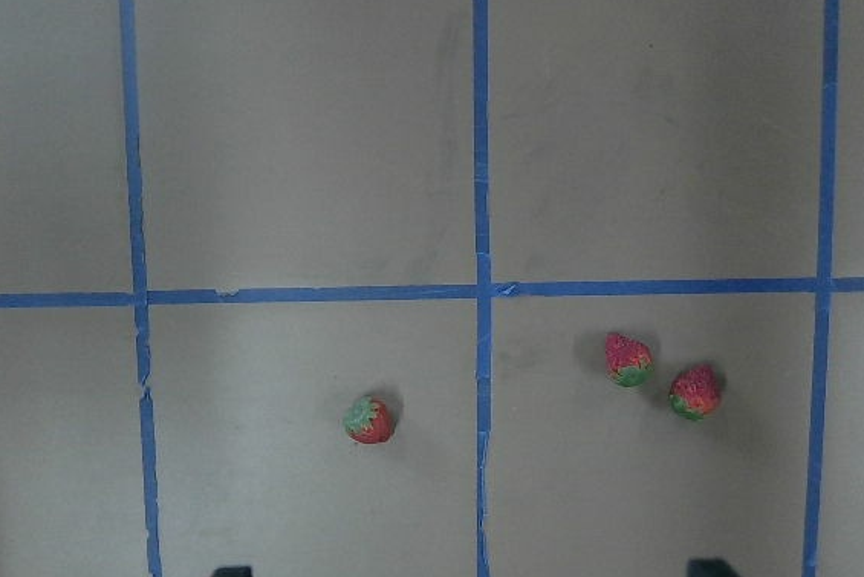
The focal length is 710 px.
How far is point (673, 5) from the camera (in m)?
0.47
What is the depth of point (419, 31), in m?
0.47
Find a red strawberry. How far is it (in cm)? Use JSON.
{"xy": [693, 397], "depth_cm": 47.0}
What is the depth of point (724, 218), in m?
0.48
